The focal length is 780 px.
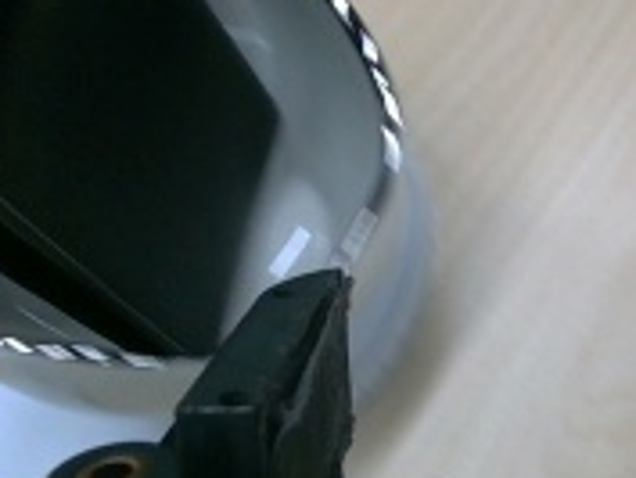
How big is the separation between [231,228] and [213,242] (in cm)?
1.1

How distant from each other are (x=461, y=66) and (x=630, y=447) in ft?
0.530

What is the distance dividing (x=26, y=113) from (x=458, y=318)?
0.144 metres

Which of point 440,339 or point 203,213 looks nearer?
point 203,213

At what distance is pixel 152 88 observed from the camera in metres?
0.211

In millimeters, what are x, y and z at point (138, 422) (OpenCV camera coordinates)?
(-53, 56, 253)

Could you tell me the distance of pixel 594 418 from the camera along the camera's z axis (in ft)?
0.746

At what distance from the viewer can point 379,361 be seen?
9.84 inches

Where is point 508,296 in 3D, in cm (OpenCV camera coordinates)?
(6.4, 1.9, 25.5)

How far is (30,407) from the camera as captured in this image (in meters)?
0.267

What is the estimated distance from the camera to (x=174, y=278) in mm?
215

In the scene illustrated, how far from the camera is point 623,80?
0.929 ft

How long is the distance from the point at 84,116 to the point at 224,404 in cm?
12.8

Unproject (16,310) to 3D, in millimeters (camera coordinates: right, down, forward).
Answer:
(-69, 17, 199)

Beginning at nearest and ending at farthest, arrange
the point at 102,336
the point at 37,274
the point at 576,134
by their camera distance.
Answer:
the point at 37,274 → the point at 102,336 → the point at 576,134

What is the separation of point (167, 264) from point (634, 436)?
0.469 ft

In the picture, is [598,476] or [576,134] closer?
[598,476]

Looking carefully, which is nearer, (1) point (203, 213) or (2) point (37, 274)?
(2) point (37, 274)

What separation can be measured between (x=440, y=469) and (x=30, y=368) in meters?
0.117

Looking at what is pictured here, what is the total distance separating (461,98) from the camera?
299 mm

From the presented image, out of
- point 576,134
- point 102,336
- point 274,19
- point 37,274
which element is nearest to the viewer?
point 37,274

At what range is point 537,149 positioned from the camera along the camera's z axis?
0.915 ft

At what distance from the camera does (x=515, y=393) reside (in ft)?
0.782
